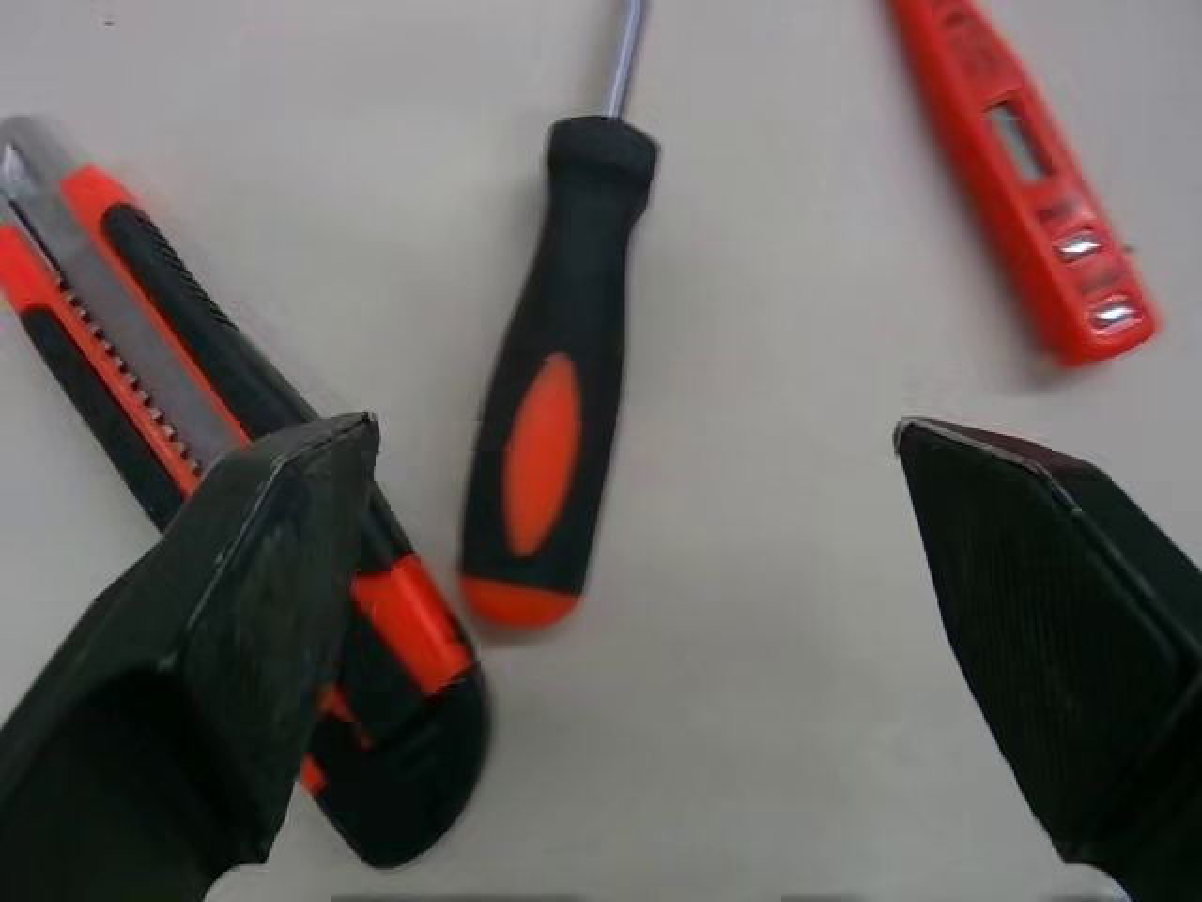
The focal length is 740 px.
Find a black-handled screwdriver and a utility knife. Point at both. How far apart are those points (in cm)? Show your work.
Black-handled screwdriver: pixel (554, 357), depth ≈ 14.4 cm
Utility knife: pixel (169, 397), depth ≈ 14.7 cm
Offset in the image plane ≈ 7.8 cm
Depth offset = 14.7 − 14.4 = 0.3 cm
Straight-line distance = √(offset in the image plane² + depth offset²) = √(7.8² + 0.3²) = 7.8 cm
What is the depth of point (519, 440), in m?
0.142
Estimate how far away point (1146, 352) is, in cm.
16.3
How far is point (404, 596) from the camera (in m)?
0.141
